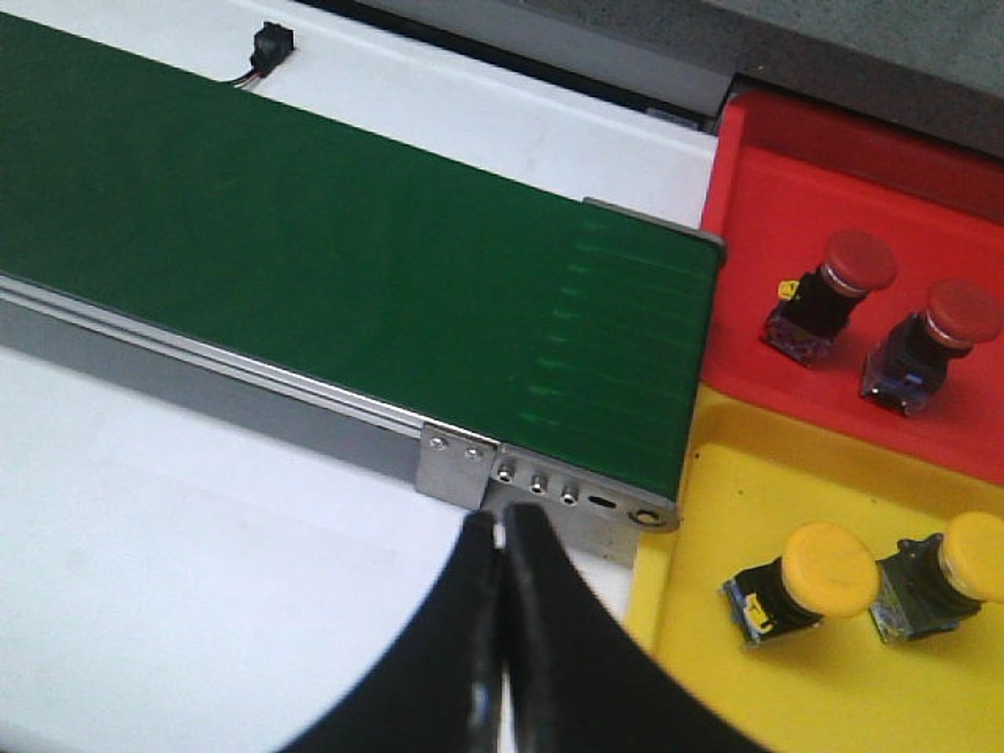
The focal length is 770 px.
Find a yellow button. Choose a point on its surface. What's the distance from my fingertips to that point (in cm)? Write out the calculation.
Where the fingertips would meet: pixel (516, 570), depth ≈ 11.7 cm
Yellow button: pixel (827, 568), depth ≈ 29.8 cm
Ahead = object depth - fingertip depth = 29.8 - 11.7 = 18.1 cm
Right of the fingertips ≈ 12.3 cm
Down from the fingertips ≈ 4.9 cm
Straight-line distance = sqrt(ahead^2 + right^2 + down^2) = sqrt(18.1^2 + 12.3^2 + 4.9^2) = 22.4 cm
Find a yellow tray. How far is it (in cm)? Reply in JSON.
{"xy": [827, 689], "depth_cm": 34.8}
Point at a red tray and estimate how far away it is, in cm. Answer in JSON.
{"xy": [803, 171], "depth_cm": 53.6}
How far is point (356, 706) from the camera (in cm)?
6.8
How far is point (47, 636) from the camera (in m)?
0.32
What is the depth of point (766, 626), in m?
0.32
